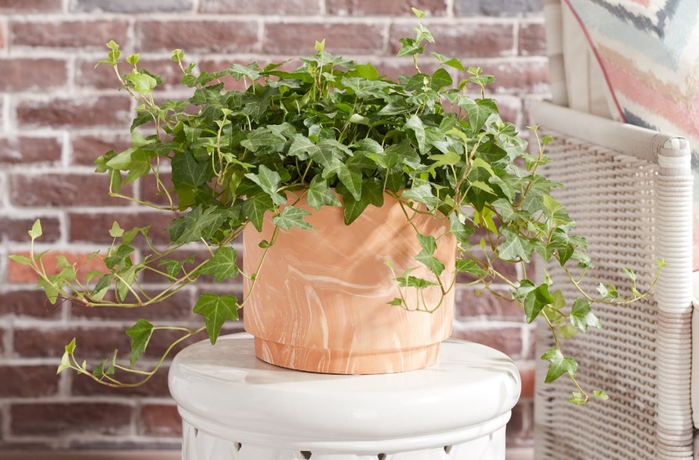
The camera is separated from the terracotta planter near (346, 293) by 95.3 centimeters.
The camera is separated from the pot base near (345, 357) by 97.0 centimeters.
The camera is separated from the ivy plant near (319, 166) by 94.6 centimeters.
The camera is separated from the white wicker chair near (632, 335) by 119.0 centimeters.
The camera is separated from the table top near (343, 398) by 91.6 centimeters.
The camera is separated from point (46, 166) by 149.3 centimeters.
